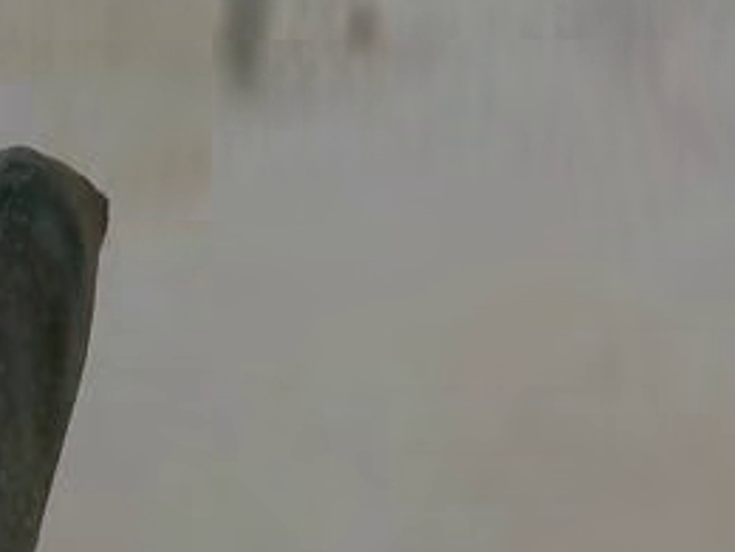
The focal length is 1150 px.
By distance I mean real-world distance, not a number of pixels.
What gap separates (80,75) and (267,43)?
0.112 feet

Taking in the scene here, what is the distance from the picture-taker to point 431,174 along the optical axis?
18.5 cm

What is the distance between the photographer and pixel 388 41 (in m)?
0.174

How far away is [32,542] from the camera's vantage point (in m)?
0.090

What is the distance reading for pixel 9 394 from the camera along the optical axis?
0.079m

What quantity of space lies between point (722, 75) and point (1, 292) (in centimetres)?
11.7

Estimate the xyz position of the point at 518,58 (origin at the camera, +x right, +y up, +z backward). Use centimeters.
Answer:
(2.3, 3.3, -17.0)

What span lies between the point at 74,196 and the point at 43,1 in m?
0.099

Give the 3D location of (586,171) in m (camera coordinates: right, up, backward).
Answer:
(0.034, 0.017, -0.177)

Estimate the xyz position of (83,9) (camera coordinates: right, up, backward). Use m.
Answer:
(-0.046, 0.043, -0.183)

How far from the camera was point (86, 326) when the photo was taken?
104mm

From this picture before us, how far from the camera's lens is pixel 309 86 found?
0.597 ft

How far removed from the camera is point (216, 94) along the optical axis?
18.7 cm

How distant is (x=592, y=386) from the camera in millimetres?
198

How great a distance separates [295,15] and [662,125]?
59mm

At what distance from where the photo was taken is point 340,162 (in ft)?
0.619
